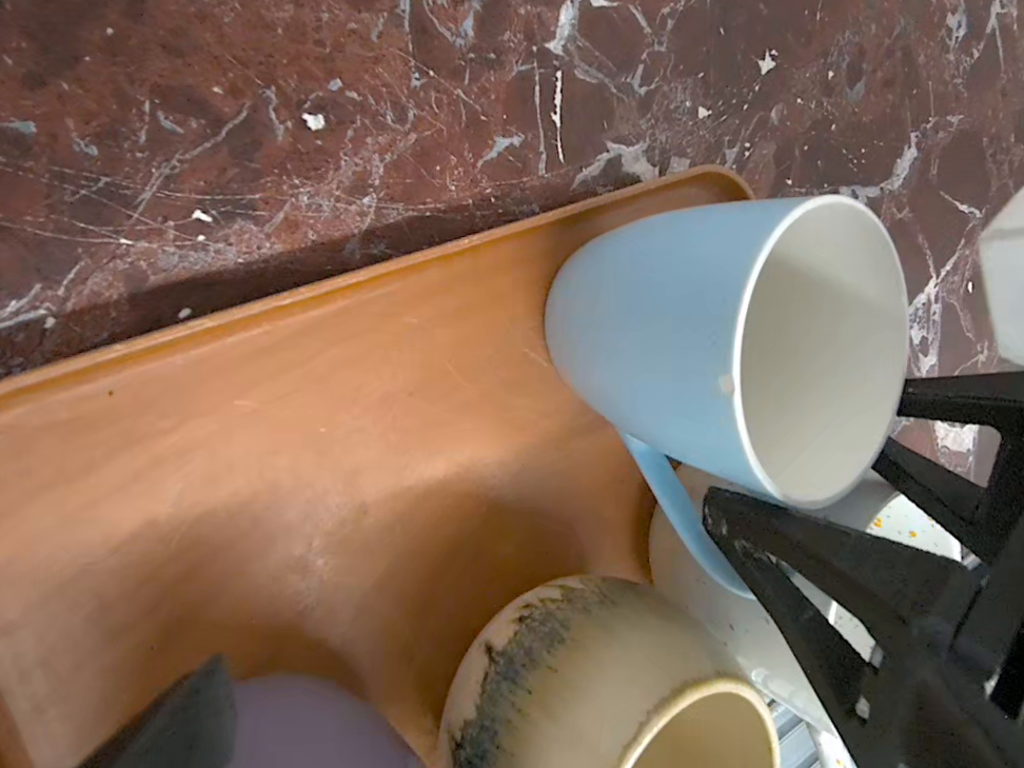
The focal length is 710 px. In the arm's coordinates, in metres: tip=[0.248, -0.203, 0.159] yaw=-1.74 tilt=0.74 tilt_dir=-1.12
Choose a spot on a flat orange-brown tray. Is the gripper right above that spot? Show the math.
Flat orange-brown tray: at (172, 463)
Where the gripper would land: (261, 462)
Error right in the picture: about -0.023 m
Error up in the picture: about 0.004 m
Picture right, in the arm's axes = (cos(yaw), sin(yaw)) = (cos(-1.74), sin(-1.74)) = (-0.168, -0.986)
Picture up, in the arm's axes = (-sin(yaw), cos(yaw)) = (0.986, -0.168)
Move = error right * picture right + error up * picture up = -0.023 * (-0.168, -0.986) + 0.004 * (0.986, -0.168) = (0.008, 0.022) m
New position = tip + move = (0.248, -0.203) + (0.008, 0.022) = (0.256, -0.181) m
Distance to move = sqrt(0.008^2 + 0.022^2) = 0.023 m
Lined up (within 0.02 m)? 0.023 >= 0.02, so no
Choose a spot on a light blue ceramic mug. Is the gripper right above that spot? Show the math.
Light blue ceramic mug: at (664, 331)
Where the gripper would land: (261, 462)
Error right in the picture: about 0.088 m
Error up in the picture: about 0.037 m
Picture right, in the arm's axes = (cos(yaw), sin(yaw)) = (cos(-1.74), sin(-1.74)) = (-0.168, -0.986)
Picture up, in the arm's axes = (-sin(yaw), cos(yaw)) = (0.986, -0.168)
Move = error right * picture right + error up * picture up = 0.088 * (-0.168, -0.986) + 0.037 * (0.986, -0.168) = (0.022, -0.093) m
New position = tip + move = (0.248, -0.203) + (0.022, -0.093) = (0.270, -0.296) m
Distance to move = sqrt(0.022^2 + (-0.093)^2) = 0.096 m
Lined up (within 0.02 m)? 0.096 >= 0.02, so no
